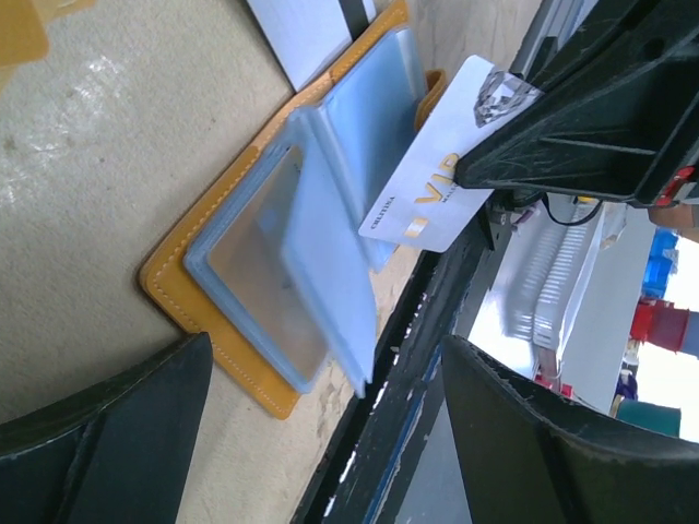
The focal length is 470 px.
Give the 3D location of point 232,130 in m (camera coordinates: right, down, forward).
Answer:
(-0.037, -0.042, 0.150)

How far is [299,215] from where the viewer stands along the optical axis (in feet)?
0.553

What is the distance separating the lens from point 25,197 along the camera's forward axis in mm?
104

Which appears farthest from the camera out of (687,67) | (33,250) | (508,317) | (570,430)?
(508,317)

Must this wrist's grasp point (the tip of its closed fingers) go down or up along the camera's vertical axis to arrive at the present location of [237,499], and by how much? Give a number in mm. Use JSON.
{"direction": "down", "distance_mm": 73}

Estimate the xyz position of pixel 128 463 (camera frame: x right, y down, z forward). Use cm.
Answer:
(-4.3, 3.9, 9.0)

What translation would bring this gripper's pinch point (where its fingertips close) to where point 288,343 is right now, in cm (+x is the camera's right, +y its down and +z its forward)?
(-1.5, 0.5, 3.1)

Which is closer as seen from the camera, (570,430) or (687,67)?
(570,430)

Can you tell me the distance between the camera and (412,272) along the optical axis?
1.002ft

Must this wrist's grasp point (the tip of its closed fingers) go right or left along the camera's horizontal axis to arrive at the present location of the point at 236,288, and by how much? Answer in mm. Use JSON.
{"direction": "left", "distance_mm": 29}

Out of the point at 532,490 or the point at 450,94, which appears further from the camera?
the point at 450,94

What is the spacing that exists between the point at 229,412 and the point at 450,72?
227mm

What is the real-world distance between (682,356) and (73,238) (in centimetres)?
303.0

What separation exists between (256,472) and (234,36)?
0.169 metres

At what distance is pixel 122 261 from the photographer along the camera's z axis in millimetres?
127

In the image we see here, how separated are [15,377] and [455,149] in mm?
166

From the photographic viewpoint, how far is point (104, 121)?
0.115 meters

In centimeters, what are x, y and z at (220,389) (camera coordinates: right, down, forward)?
(-4.7, 4.6, 17.0)

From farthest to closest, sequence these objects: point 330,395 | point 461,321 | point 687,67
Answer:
1. point 461,321
2. point 330,395
3. point 687,67

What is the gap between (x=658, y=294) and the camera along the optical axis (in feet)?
8.423

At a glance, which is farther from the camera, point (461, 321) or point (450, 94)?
point (461, 321)

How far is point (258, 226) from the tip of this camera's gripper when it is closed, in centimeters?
4.4

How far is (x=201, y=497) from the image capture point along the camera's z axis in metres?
0.175

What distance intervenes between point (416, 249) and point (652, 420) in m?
2.473

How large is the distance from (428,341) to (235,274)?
209 mm

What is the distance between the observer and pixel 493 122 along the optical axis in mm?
189

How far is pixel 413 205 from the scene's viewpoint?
209mm
